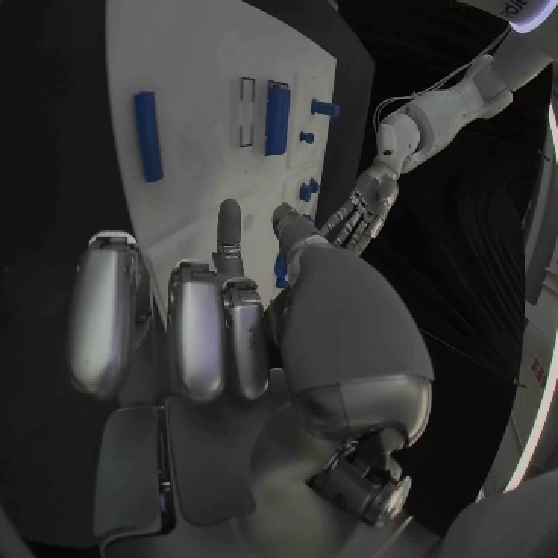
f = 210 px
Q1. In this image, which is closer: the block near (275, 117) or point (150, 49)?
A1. Looking at the block near (275, 117) and point (150, 49), what sits nearer the lens is point (150, 49).

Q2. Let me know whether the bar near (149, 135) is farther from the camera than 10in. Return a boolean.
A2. false

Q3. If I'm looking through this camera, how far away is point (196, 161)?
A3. Point (196, 161) has a depth from the camera of 6.3in.

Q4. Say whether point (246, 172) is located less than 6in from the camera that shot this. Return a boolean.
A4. false

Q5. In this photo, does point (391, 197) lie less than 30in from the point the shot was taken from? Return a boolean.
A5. true

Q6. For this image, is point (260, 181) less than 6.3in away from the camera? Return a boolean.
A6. false

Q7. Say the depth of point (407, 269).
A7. The z-distance from the camera to point (407, 269) is 37.9in.

